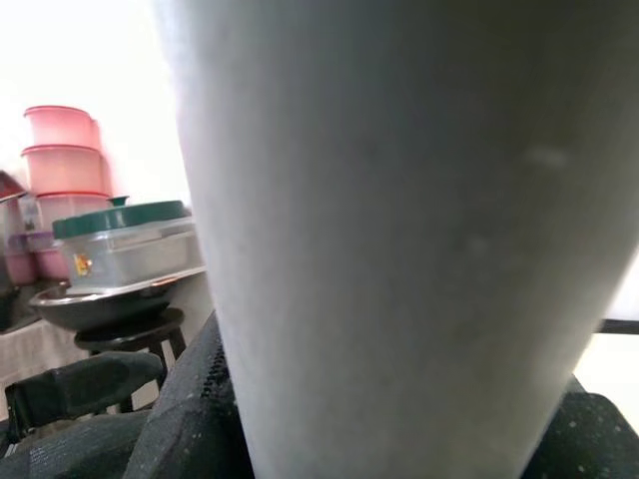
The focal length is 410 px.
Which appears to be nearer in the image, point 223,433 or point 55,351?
point 223,433

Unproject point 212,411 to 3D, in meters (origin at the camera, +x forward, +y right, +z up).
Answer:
(0.065, -0.017, -0.028)

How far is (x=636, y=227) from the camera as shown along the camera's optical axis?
4.9cm

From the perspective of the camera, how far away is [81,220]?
2.560ft

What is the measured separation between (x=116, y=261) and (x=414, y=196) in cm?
85.9

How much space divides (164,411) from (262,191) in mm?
41

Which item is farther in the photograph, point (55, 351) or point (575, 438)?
point (55, 351)

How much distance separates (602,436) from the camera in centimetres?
6.3

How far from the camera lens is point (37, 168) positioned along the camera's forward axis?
3.028 feet

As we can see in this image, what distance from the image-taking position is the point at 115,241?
0.80 metres

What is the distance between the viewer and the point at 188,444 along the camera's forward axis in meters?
0.06

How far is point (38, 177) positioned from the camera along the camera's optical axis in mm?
924

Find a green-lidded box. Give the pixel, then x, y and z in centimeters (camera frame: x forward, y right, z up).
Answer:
(125, 245), at (81.9, -39.4, -2.1)

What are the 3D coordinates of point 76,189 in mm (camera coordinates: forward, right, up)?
(964, -582, 111)

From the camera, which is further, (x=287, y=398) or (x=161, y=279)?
(x=161, y=279)

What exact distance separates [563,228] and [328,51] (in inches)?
1.27

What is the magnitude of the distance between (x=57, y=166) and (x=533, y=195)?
3.652 ft

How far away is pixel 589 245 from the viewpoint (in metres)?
0.05
